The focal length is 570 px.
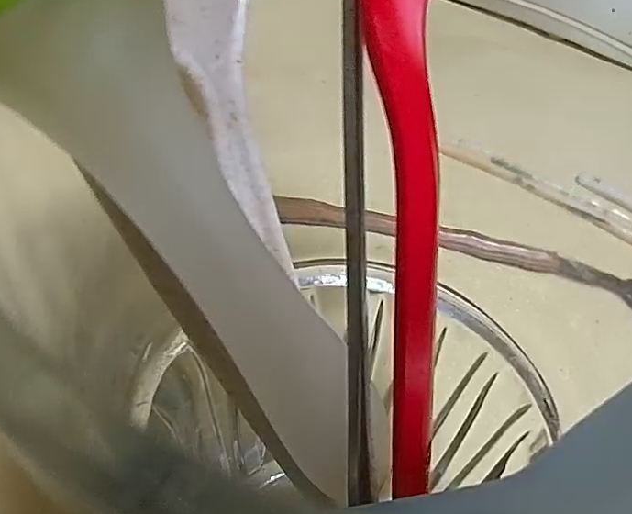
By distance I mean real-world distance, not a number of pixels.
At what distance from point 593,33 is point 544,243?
28.6 centimetres

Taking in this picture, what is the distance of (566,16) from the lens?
0.391 meters

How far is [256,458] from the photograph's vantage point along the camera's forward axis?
12.8 cm

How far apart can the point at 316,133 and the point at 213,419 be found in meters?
0.151

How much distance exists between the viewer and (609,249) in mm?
218

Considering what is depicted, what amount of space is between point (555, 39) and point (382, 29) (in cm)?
44.5

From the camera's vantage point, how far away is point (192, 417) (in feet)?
0.448

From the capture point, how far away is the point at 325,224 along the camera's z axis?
20.1cm

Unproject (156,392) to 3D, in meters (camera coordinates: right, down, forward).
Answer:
(-0.043, 0.035, 0.142)

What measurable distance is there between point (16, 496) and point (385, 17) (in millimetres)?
129

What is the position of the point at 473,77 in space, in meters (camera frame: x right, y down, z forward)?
(0.095, -0.114, 0.328)

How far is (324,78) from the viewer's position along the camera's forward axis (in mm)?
295

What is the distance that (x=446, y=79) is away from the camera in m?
0.319

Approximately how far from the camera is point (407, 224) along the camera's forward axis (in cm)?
7.3

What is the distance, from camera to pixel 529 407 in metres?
0.149

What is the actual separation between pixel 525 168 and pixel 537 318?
102mm

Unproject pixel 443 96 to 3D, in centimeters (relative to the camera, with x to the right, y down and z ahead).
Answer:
(6.9, -9.1, 30.0)
